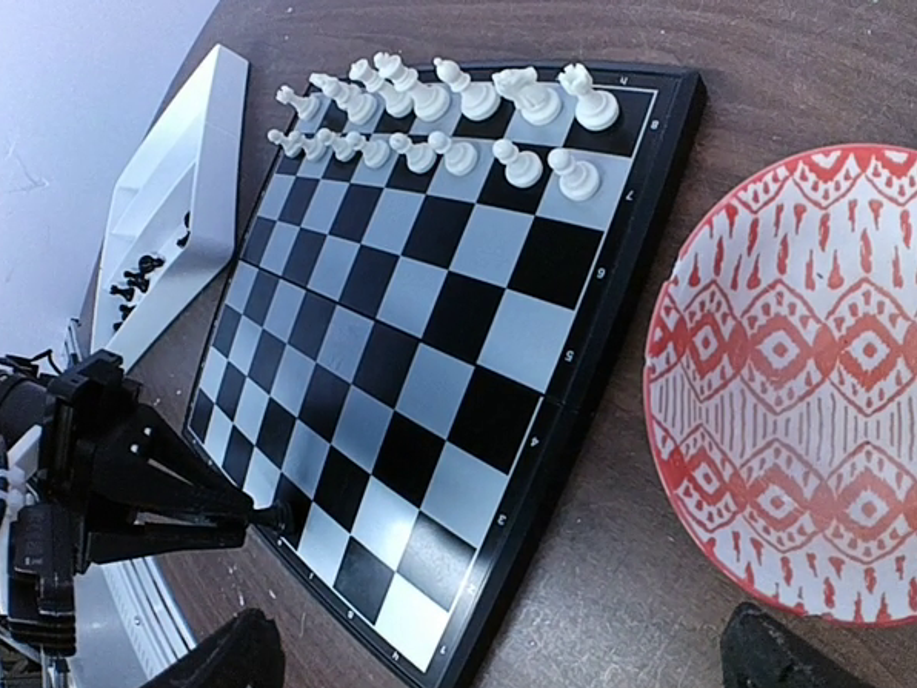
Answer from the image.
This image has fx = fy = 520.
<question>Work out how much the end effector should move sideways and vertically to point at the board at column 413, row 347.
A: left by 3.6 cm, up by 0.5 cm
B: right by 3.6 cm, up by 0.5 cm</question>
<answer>A</answer>
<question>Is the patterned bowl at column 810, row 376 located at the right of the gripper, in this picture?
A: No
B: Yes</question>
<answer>B</answer>
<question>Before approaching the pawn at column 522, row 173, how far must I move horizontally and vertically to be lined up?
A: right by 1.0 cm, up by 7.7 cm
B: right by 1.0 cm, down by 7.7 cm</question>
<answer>A</answer>
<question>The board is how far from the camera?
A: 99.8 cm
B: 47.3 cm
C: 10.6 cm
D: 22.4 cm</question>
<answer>D</answer>
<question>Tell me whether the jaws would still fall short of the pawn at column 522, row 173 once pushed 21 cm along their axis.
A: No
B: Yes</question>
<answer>A</answer>
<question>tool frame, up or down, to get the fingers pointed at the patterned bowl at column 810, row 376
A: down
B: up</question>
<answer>B</answer>
